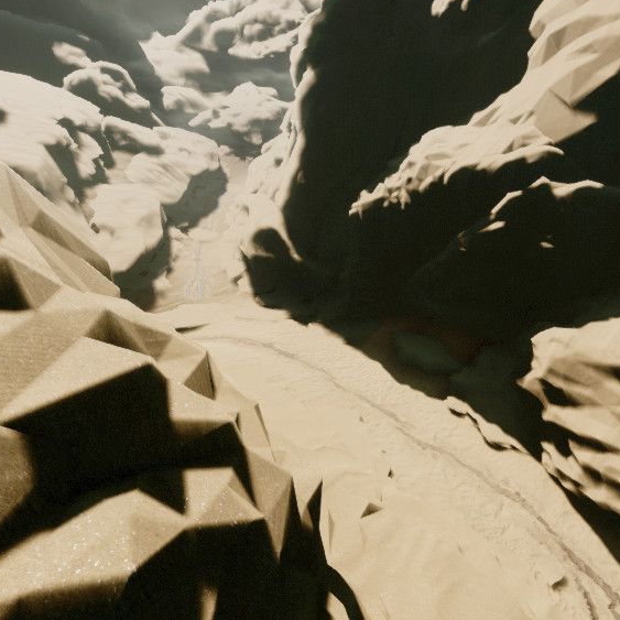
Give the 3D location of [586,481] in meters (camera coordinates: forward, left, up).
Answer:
(10.65, -8.82, -5.49)

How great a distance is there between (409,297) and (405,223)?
16.6ft

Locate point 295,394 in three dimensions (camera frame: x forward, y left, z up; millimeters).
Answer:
(16508, 636, -4020)

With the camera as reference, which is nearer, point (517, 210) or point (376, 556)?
point (376, 556)

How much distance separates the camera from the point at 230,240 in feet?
112

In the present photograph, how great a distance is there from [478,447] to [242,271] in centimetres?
2167

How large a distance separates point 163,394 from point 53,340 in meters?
0.56

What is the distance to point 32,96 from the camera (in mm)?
29462

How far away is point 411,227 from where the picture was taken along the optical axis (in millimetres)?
17618

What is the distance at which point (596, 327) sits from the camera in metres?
11.5

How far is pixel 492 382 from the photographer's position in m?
16.2

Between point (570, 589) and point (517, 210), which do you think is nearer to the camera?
point (570, 589)

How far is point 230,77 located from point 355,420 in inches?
3519

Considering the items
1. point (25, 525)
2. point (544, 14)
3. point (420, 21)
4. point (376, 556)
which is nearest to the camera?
point (25, 525)

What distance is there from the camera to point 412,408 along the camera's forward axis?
1670cm

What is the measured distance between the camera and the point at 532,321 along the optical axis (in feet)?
47.8

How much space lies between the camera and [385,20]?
20.1m

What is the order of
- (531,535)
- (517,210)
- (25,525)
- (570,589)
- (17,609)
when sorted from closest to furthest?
(17,609) → (25,525) → (570,589) → (531,535) → (517,210)

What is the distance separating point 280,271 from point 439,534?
21767 mm

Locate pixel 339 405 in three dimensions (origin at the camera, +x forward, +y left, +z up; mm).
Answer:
(16641, -1455, -4605)

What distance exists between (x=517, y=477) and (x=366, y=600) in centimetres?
1279

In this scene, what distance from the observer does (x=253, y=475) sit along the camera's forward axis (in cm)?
209
